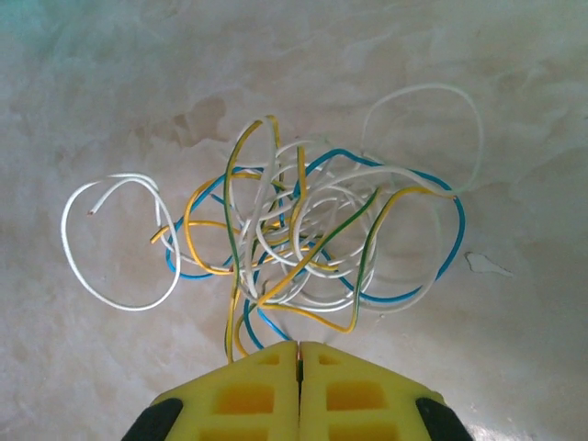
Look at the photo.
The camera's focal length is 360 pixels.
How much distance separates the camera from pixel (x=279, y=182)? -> I'd estimate 17.2 centimeters.
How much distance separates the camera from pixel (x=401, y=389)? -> I'd estimate 6.7 centimeters.
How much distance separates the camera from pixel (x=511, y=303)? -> I'd estimate 12.8 centimeters.
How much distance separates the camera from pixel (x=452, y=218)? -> I'd estimate 13.8 centimeters.
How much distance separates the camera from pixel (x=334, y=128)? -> I'd estimate 16.4 centimeters.
